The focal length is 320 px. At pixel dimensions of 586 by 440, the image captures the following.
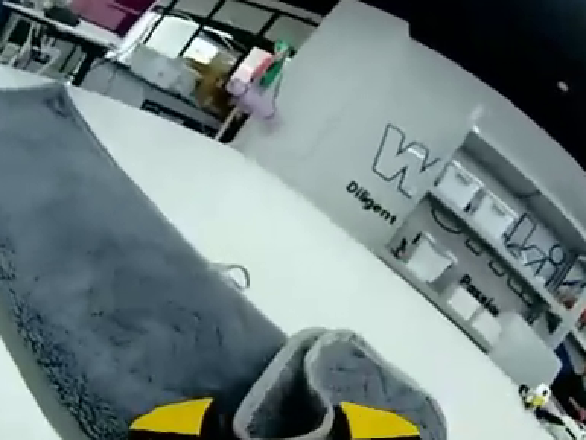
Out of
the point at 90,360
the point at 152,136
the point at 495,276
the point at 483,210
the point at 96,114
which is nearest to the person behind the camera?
the point at 90,360

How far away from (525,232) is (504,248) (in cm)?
79.6

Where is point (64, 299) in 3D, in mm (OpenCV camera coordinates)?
(-104, 33, 117)

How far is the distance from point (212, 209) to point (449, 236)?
2549 mm

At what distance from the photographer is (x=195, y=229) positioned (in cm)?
32.5

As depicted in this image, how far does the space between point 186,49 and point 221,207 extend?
4.638 meters

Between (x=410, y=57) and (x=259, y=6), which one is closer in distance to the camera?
(x=410, y=57)

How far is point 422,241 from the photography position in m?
2.169

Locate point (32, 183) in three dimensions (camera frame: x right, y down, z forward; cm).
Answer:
(-17.3, -3.1, 16.5)

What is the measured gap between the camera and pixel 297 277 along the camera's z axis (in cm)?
39.7

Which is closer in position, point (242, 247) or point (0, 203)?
point (0, 203)

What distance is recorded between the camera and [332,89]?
9.059 ft

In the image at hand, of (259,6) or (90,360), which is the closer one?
(90,360)

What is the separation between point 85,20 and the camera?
2.170 feet

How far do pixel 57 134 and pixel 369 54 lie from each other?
2988mm

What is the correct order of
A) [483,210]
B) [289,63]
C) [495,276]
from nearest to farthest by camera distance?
[483,210] < [495,276] < [289,63]

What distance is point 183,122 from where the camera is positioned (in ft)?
8.227

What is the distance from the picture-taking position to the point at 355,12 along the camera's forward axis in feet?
8.744

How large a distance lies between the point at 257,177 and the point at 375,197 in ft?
6.481

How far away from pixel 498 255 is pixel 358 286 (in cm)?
244.7

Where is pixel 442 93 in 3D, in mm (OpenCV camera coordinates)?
(1363, -1181, 2573)

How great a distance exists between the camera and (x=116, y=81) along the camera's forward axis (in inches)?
79.31

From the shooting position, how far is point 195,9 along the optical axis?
4.053 m
